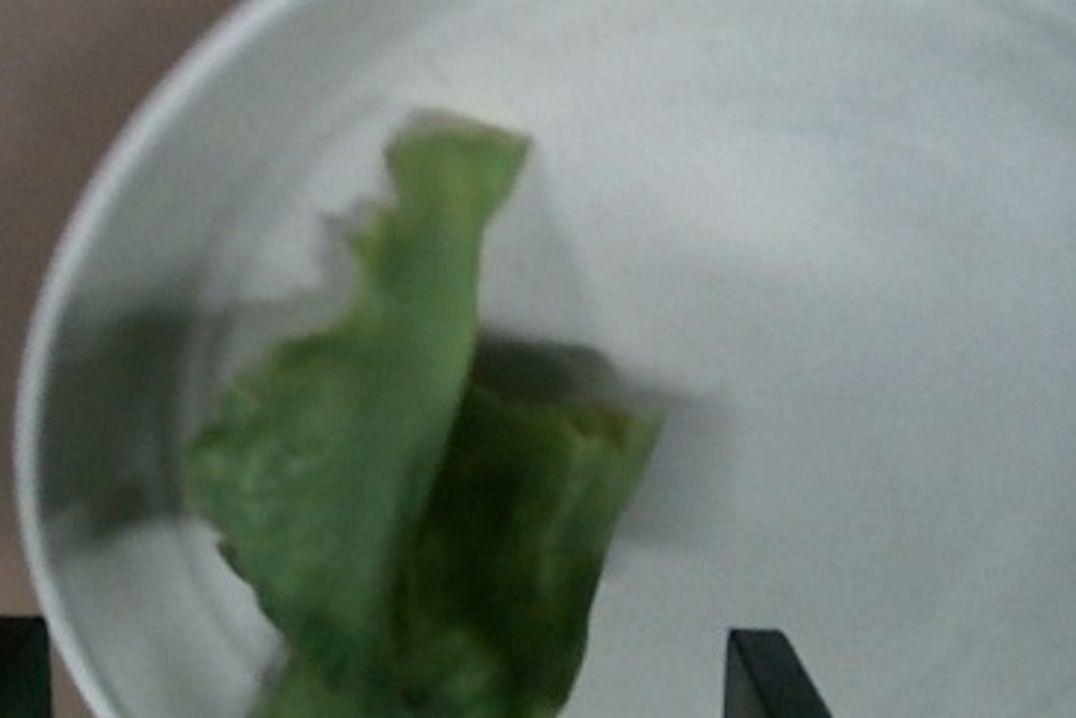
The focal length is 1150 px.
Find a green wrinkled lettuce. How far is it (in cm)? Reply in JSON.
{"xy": [415, 518], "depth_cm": 15.3}
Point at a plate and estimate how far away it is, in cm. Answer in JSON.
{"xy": [962, 169], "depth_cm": 15.1}
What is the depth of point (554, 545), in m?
0.153
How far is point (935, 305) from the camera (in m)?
0.161
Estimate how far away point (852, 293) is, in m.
0.161
